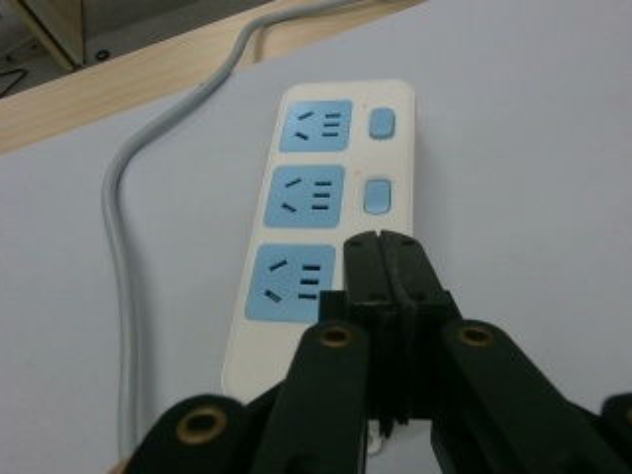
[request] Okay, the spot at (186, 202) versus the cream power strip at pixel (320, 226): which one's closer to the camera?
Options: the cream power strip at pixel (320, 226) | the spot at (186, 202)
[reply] the cream power strip at pixel (320, 226)
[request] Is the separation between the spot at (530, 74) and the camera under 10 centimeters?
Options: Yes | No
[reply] No
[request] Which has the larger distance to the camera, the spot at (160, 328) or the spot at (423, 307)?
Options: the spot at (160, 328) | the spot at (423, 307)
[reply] the spot at (160, 328)
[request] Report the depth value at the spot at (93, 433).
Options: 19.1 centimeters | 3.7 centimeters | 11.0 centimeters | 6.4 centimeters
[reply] 19.1 centimeters
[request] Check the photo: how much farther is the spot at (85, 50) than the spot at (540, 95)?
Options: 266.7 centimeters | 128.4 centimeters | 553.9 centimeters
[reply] 128.4 centimeters
